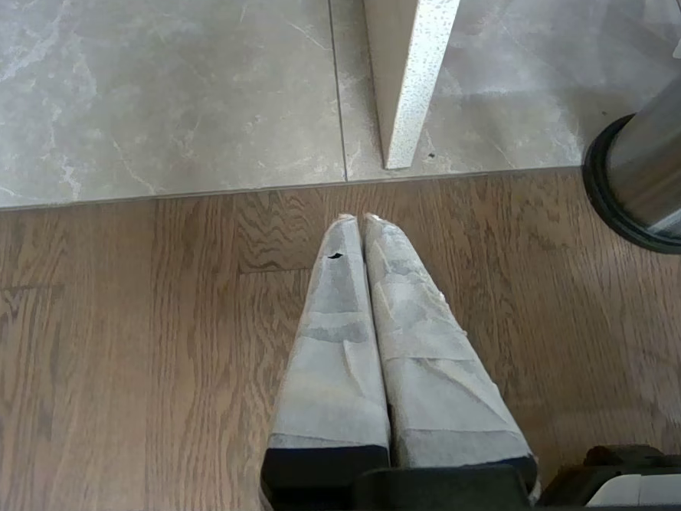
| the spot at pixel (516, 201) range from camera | 77.4 centimeters. |
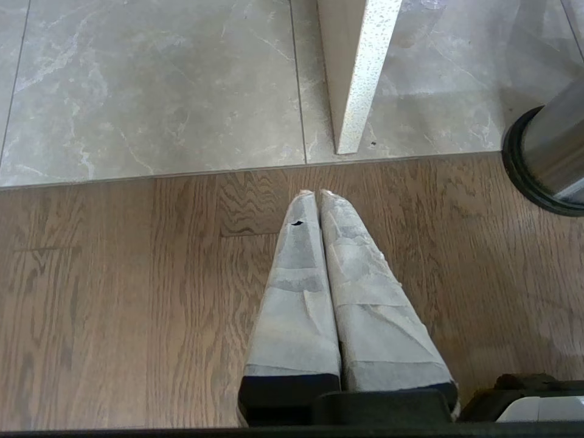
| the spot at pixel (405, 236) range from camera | 73.0 centimeters. |
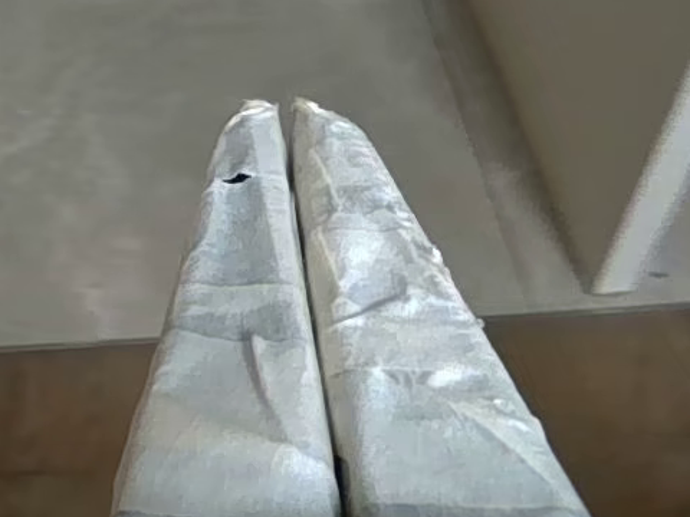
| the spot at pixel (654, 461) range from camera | 87.9 centimeters. |
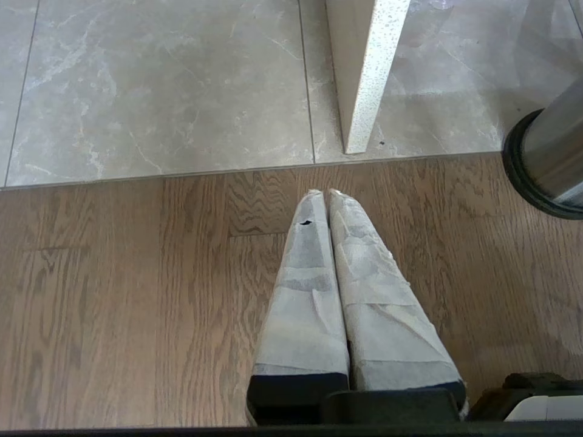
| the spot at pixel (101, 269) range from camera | 71.2 centimeters. |
